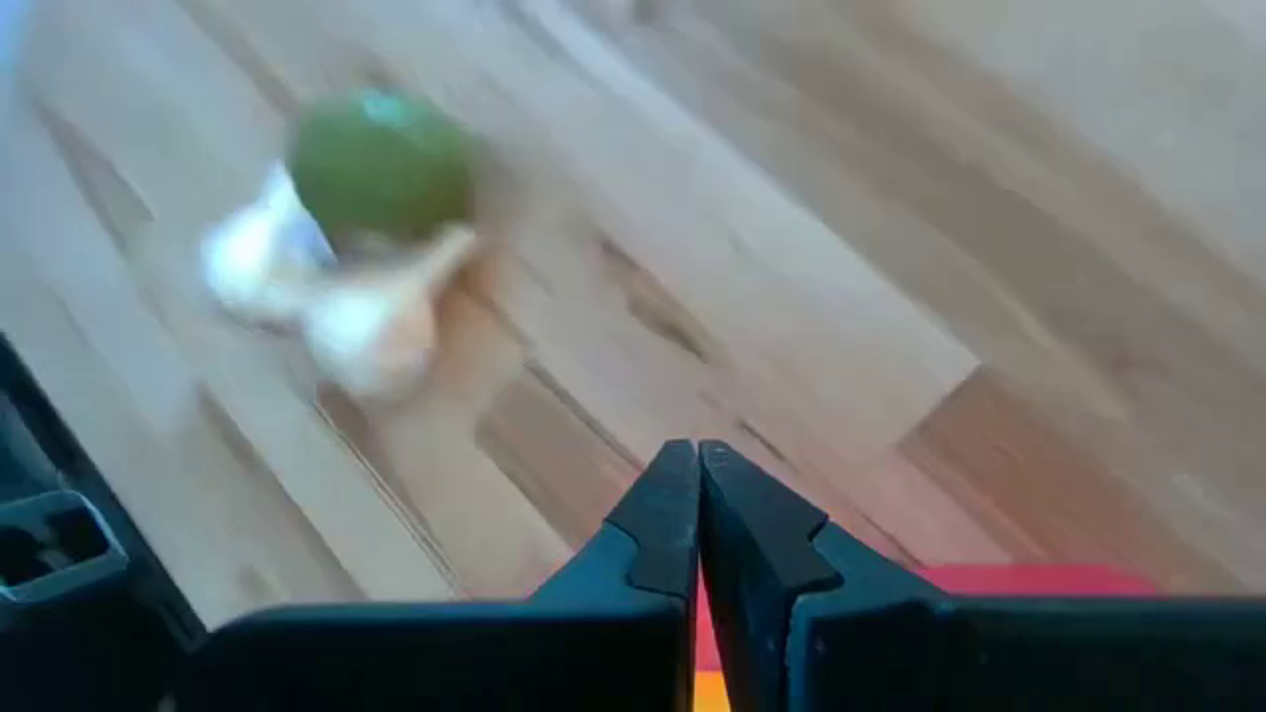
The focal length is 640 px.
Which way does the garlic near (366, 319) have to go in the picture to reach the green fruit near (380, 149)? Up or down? up
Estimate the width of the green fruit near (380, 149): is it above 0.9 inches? Yep.
